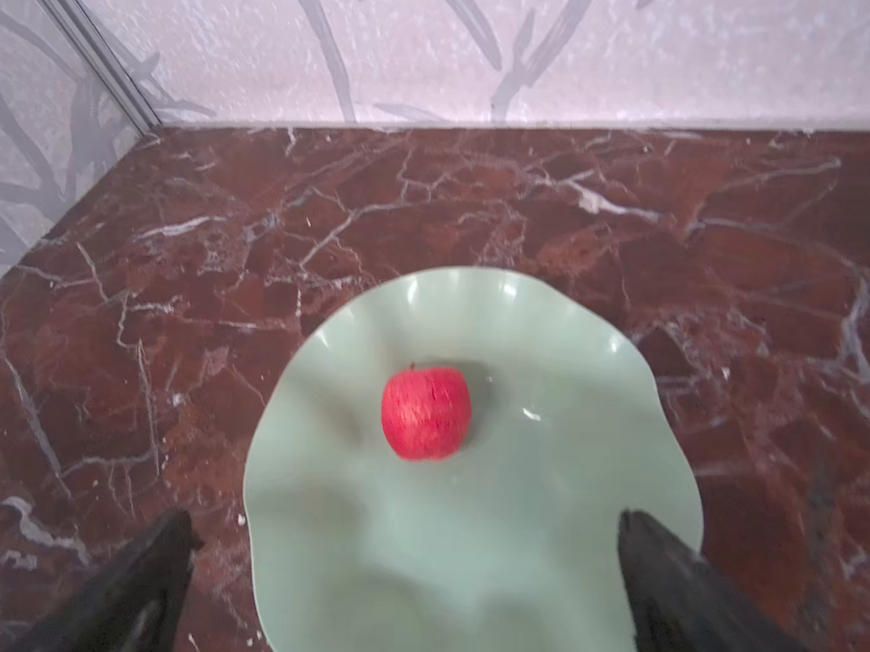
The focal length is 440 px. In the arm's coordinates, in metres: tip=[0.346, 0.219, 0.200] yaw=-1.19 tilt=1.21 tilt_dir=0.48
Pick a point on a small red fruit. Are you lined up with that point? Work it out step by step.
Small red fruit: pixel (425, 403)
Where the gripper would land if lowered vertically: (483, 620)
Gap right in the picture ≈ -0.016 m
Gap up in the picture ≈ 0.094 m
Picture right, in the arm's axes = (cos(yaw), sin(yaw)) = (cos(-1.19), sin(-1.19)) = (0.372, -0.928)
Picture up, in the arm's axes = (-sin(yaw), cos(yaw)) = (0.928, 0.372)
Move = gap right · picture right + gap up · picture up = -0.016 · (0.372, -0.928) + 0.094 · (0.928, 0.372) = (0.081, 0.050) m
New position = tip + move = (0.346, 0.219) + (0.081, 0.050) = (0.427, 0.269) m
Distance to move = √(0.081² + 0.050²) = 0.095 m
Lined up (within 0.02 m)? 0.095 ≥ 0.02, so no
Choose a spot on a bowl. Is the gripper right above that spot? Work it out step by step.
Bowl: pixel (455, 559)
Where the gripper would land if lowered vertically: (483, 620)
Gap right in the picture ≈ -0.014 m
Gap up in the picture ≈ 0.028 m
Picture right, in the arm's axes = (cos(yaw), sin(yaw)) = (cos(-1.19), sin(-1.19)) = (0.372, -0.928)
Picture up, in the arm's axes = (-sin(yaw), cos(yaw)) = (0.928, 0.372)
Move = gap right · picture right + gap up · picture up = -0.014 · (0.372, -0.928) + 0.028 · (0.928, 0.372) = (0.021, 0.023) m
New position = tip + move = (0.346, 0.219) + (0.021, 0.023) = (0.367, 0.242) m
Distance to move = √(0.021² + 0.023²) = 0.031 m
Lined up (within 0.02 m)? 0.031 ≥ 0.02, so no
